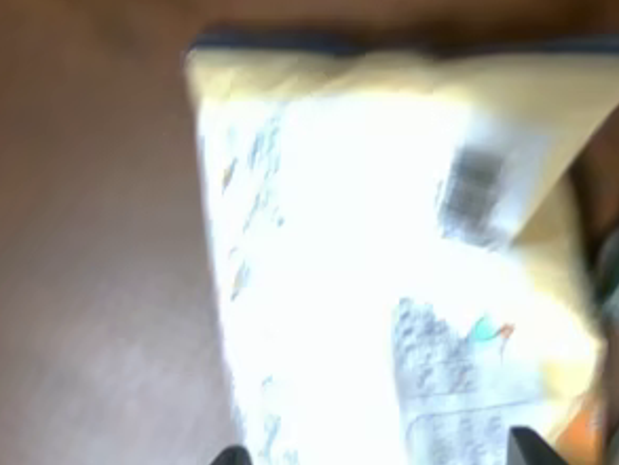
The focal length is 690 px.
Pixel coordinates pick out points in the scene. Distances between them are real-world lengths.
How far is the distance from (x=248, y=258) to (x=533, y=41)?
11.5 cm

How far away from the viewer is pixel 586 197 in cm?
22.1

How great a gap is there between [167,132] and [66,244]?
0.176ft

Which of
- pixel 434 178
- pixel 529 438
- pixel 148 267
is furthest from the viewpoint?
pixel 148 267

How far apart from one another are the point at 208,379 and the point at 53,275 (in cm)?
6.5

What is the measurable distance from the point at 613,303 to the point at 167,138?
15.4cm

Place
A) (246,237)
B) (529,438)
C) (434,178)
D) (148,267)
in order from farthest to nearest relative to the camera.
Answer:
(148,267)
(246,237)
(434,178)
(529,438)

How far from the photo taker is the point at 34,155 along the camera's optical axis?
0.797 ft

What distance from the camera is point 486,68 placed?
17.6 centimetres

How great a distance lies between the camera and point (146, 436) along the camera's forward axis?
0.821 feet

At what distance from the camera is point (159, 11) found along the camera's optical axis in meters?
0.232

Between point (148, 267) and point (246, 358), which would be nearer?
point (246, 358)

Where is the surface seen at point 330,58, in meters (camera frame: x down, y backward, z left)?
(-0.051, -0.203, -0.007)

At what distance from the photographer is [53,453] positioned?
10.06 inches

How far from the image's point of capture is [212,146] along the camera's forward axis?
20.4 centimetres

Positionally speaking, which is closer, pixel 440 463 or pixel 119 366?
pixel 440 463

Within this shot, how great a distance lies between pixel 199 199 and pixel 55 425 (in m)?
0.099

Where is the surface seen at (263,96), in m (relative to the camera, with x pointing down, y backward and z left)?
(-0.038, -0.196, 0.013)

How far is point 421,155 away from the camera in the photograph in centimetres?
17.8

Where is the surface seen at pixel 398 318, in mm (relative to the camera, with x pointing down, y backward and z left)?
(24, -188, -25)

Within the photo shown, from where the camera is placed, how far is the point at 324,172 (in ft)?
0.616

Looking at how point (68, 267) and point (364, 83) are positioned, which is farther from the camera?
point (68, 267)

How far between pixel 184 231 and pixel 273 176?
58 millimetres
